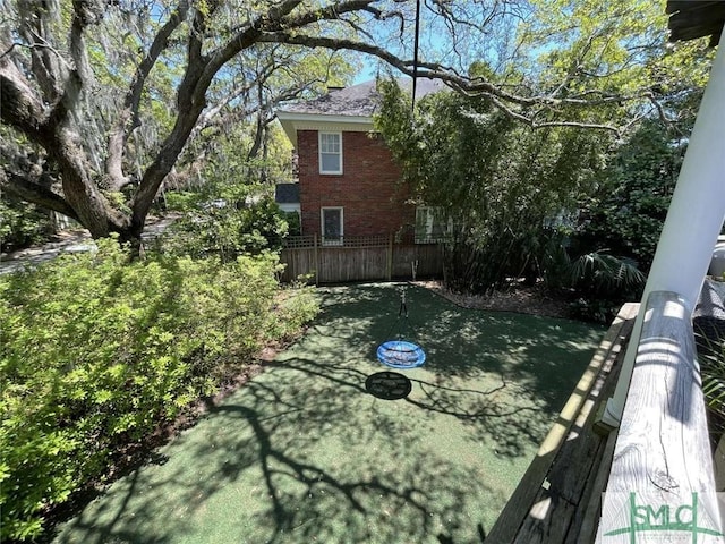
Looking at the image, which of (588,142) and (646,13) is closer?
(588,142)

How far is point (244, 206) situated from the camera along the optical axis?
8555 millimetres

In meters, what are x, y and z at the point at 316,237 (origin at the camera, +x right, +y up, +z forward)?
(-1.35, 1.02, 9.07)

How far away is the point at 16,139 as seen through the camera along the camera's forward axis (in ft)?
29.9

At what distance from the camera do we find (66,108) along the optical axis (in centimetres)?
434

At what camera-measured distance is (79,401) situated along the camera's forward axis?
2.71m

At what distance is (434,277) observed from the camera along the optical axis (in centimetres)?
982

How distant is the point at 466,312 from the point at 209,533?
19.5 feet

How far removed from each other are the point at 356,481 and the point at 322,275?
21.3 feet

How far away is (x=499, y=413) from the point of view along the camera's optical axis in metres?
3.80

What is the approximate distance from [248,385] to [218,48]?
530 centimetres

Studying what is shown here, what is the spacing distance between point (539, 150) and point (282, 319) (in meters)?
6.28

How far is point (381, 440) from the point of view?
3.34 m

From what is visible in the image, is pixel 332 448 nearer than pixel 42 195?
Yes

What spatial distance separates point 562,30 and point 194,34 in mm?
9466

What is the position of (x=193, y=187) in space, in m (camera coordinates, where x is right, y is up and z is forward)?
(-4.24, 2.11, 7.71)

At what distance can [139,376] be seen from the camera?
3004 mm

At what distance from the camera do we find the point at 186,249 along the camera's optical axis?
21.6 ft

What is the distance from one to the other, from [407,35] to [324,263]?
5636mm

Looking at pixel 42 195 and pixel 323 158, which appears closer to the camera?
pixel 42 195

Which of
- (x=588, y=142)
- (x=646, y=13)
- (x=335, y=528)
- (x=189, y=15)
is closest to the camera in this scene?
(x=335, y=528)

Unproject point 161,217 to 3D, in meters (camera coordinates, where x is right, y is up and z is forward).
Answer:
(-10.10, 2.76, 15.48)

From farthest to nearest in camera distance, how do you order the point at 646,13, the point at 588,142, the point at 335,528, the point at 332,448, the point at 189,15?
the point at 646,13, the point at 588,142, the point at 189,15, the point at 332,448, the point at 335,528
